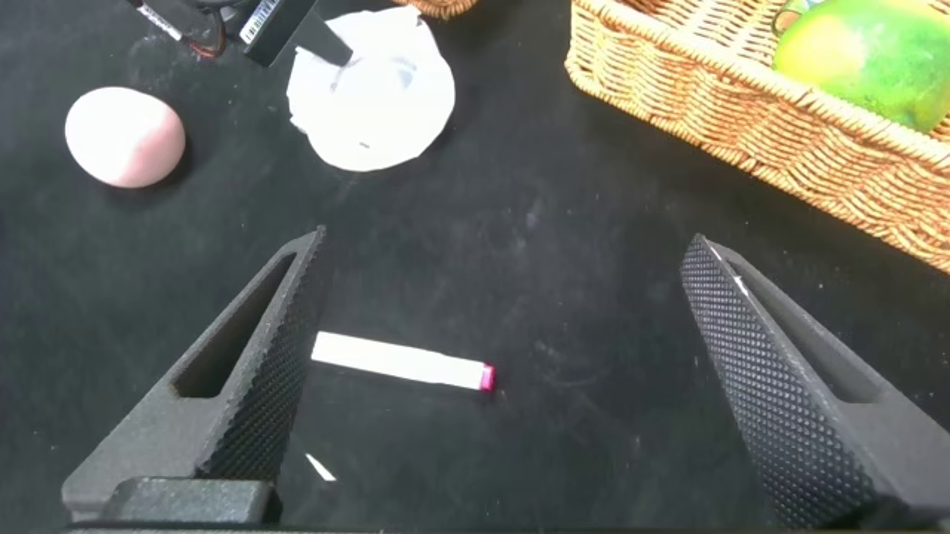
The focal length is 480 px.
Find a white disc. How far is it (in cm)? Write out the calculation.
Location: (371, 94)
Edges: (288, 105), (452, 76)
Apparent size = sqrt((452 - 288)^2 + (105 - 76)^2) = 167 px
Real size: about 10.5 cm
Depth = focal length * real size / apparent size = 480 * 10.5 / 167 = 30.2 cm
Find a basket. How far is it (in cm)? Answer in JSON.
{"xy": [713, 119], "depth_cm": 24.7}
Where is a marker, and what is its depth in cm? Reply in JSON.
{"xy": [398, 361], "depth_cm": 25.9}
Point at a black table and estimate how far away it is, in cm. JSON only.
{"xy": [594, 267], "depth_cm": 26.3}
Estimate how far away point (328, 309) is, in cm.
28.7
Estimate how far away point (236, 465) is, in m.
0.07
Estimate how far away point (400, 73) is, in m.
0.30
